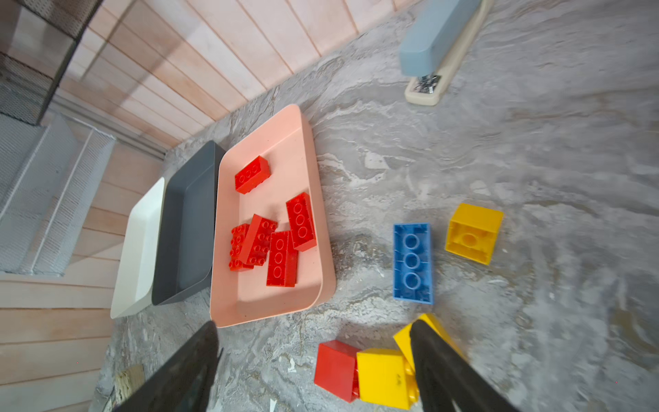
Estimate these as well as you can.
Prompt: Could you tell me whether the blue brick seen at [413, 243] would fit into a gap 20 millimetres wide? Reply YES or NO.
Response: NO

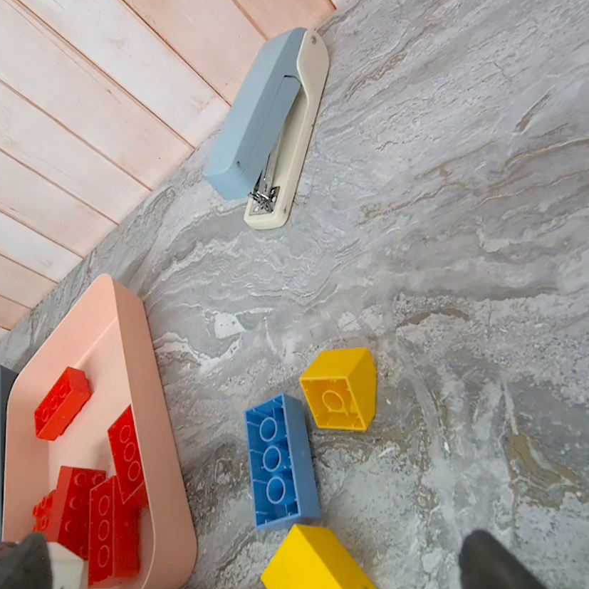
Prompt: Could you tell me whether the blue stapler seen at [256, 162] would fit into a gap 100 millimetres wide? Reply YES or NO.
Response: YES

